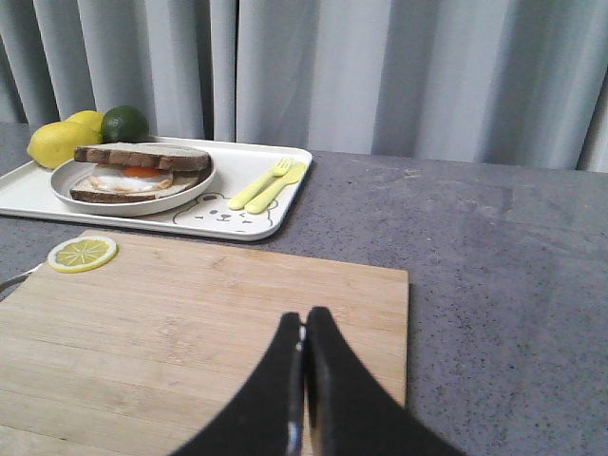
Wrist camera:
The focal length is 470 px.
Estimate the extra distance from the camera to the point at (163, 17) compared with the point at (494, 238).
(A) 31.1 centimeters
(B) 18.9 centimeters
B
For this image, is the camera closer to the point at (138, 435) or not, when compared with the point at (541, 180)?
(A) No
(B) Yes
B
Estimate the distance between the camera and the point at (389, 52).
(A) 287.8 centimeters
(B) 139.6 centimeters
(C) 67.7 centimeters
C
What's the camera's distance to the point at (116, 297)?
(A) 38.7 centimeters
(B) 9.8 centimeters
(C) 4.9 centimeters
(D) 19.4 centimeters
A
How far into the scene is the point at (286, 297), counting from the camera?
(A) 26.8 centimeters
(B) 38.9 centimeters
B
